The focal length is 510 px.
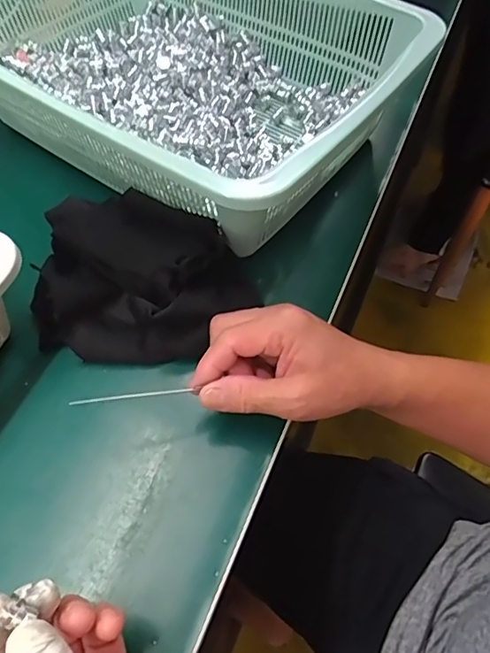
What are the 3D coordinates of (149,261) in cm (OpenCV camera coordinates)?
(-7.4, -5.1, 39.4)

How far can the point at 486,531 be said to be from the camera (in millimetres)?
517

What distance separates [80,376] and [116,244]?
10.9cm

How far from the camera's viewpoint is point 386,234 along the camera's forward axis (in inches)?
62.21

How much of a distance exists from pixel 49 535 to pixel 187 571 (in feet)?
0.32

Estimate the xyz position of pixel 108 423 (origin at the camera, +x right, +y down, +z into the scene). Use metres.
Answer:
(-0.103, 0.073, 0.381)

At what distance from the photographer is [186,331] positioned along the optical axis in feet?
1.28

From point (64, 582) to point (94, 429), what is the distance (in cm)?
10.3

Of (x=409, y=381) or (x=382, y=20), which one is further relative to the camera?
(x=382, y=20)

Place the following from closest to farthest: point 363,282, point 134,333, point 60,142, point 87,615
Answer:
point 87,615
point 134,333
point 60,142
point 363,282

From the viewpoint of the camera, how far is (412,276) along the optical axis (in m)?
1.60

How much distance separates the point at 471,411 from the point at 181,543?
221 millimetres

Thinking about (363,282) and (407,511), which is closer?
(407,511)

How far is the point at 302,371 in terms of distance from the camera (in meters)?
0.34

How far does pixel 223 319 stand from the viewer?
36.3 cm

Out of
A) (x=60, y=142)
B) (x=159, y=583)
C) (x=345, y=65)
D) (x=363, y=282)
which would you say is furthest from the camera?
(x=363, y=282)

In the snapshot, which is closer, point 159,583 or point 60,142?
point 159,583

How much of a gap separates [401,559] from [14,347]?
1.388 ft

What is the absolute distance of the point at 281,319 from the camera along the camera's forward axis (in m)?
0.34

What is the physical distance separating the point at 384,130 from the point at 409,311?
976 mm

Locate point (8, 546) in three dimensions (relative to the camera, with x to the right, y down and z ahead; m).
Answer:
(-0.157, 0.146, 0.336)

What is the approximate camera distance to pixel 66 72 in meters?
0.58

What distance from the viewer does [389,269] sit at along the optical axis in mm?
1613
